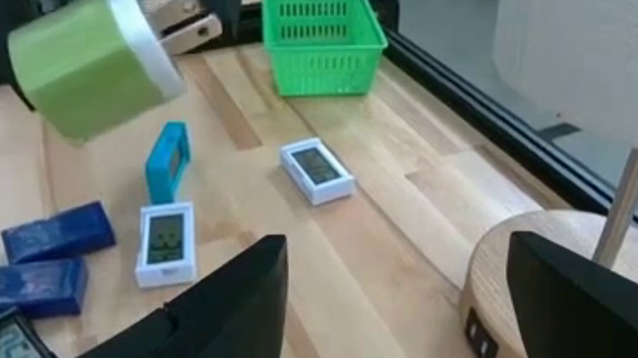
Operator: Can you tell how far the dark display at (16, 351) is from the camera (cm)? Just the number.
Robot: 30.9
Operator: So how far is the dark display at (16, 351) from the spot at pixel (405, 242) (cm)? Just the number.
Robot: 24.0
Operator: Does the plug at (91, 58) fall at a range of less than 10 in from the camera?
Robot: yes
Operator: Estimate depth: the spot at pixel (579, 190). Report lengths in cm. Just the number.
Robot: 41.5
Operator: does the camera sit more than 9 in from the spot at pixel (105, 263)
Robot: yes
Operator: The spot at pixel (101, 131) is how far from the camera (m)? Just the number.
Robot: 0.156
